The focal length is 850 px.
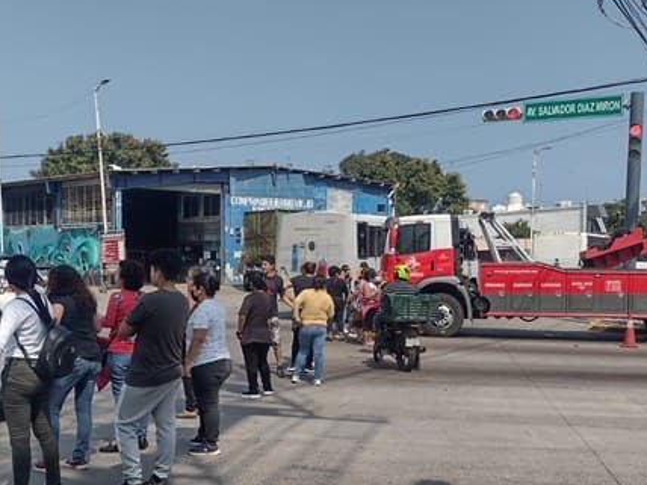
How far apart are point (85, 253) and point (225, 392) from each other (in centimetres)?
3283

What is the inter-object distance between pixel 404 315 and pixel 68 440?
6.29 m

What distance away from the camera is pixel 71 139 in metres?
58.8

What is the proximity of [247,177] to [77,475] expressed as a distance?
3357 centimetres

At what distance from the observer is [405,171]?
6231 cm

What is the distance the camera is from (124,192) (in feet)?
136

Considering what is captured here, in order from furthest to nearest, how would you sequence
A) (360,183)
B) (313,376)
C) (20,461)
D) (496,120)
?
(360,183) → (496,120) → (313,376) → (20,461)

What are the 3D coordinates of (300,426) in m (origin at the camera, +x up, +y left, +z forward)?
(-1.96, 0.25, 8.95)

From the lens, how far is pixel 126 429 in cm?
600

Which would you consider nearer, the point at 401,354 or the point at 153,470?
the point at 153,470

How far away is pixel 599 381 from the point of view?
1268 cm

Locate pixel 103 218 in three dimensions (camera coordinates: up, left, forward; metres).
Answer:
(1.11, 10.16, 38.88)

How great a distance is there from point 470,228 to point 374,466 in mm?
13000

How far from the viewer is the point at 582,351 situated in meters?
16.7

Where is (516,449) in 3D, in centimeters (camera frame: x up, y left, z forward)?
(-195, -181, 802)

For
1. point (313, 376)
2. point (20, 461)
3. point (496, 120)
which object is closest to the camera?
point (20, 461)

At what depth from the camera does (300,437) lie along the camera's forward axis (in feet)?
27.6

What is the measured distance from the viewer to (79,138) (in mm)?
58577

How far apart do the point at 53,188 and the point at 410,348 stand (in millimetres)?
35012

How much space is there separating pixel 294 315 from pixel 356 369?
2243 millimetres

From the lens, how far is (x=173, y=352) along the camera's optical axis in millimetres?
6019

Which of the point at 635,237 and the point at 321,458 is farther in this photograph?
the point at 635,237

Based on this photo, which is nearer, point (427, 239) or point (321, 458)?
point (321, 458)
